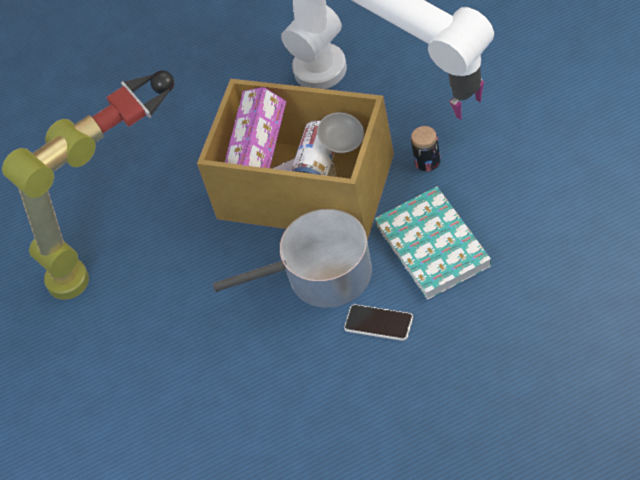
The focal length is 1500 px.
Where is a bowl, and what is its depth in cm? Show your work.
Pixel: (340, 132)
Edge pixels: (317, 133), (363, 133)
Span in the image = 363 - 317 = 46 px
True span ~ 10.8 cm
Depth = focal length * true span / span in the image = 1500 * 10.8 / 46 = 352.2 cm
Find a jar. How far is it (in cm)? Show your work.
Pixel: (425, 148)
Edge pixels: (421, 126), (429, 170)
Span in the image = sqrt((429 - 421)**2 + (170 - 126)**2) = 45 px
True span ~ 11.2 cm
Depth = focal length * true span / span in the image = 1500 * 11.2 / 45 = 373.3 cm
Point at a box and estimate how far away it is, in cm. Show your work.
Pixel: (256, 128)
Edge pixels: (235, 122), (277, 133)
Span in the image = sqrt((277 - 235)**2 + (133 - 122)**2) = 43 px
True span ~ 10.0 cm
Depth = focal length * true span / span in the image = 1500 * 10.0 / 43 = 348.8 cm
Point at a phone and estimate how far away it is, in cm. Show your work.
Pixel: (378, 322)
Edge pixels: (347, 317), (409, 327)
Span in the image = sqrt((409 - 347)**2 + (327 - 317)**2) = 63 px
True span ~ 14.5 cm
Depth = focal length * true span / span in the image = 1500 * 14.5 / 63 = 345.2 cm
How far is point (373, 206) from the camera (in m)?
3.55
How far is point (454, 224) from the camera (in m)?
3.49
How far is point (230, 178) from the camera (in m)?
3.48
